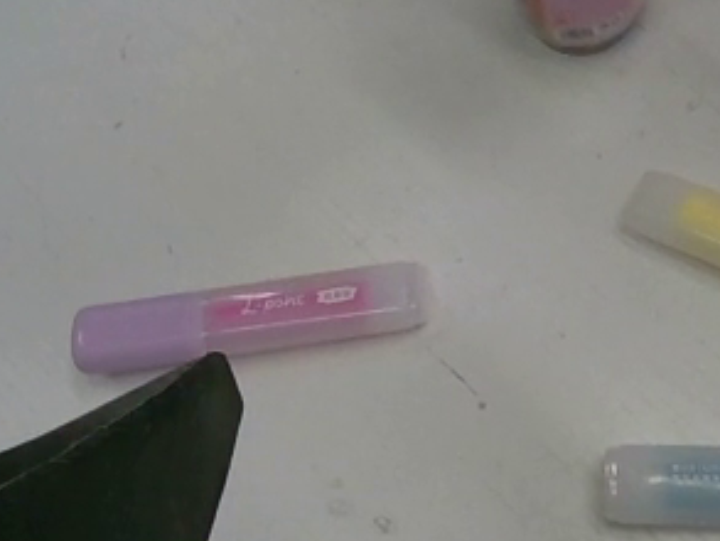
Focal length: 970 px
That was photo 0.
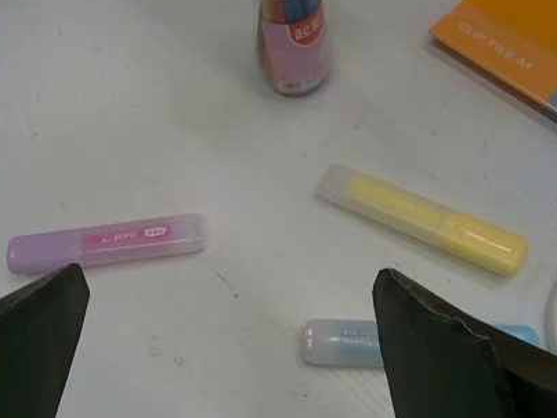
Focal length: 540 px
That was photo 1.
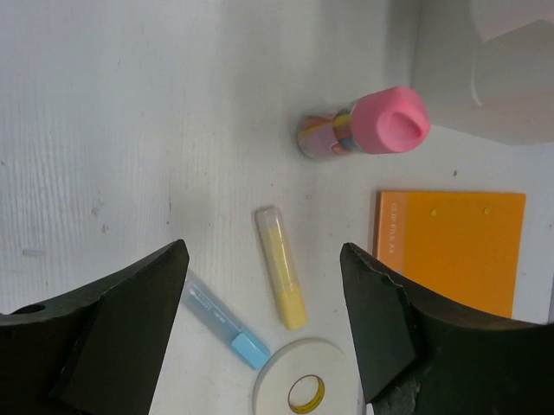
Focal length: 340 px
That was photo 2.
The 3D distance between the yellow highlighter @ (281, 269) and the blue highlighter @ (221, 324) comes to 0.072 m.
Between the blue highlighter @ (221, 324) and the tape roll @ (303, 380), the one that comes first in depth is the blue highlighter.
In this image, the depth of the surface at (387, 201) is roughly 0.349 m.
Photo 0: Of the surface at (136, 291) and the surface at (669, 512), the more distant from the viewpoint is the surface at (136, 291).
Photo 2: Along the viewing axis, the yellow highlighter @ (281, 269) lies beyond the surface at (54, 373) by 0.249 m.
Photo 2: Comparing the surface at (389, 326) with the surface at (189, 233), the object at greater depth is the surface at (189, 233).
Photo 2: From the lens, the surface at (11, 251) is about 0.245 m away.
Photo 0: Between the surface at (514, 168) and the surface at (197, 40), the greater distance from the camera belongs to the surface at (197, 40).
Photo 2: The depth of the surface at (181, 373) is 0.302 m.
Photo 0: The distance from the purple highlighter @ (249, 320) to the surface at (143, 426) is 0.206 m.
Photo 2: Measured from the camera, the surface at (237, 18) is 0.288 m away.
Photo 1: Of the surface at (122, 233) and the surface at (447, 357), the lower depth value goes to the surface at (447, 357).
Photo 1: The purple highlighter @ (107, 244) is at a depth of 0.312 m.
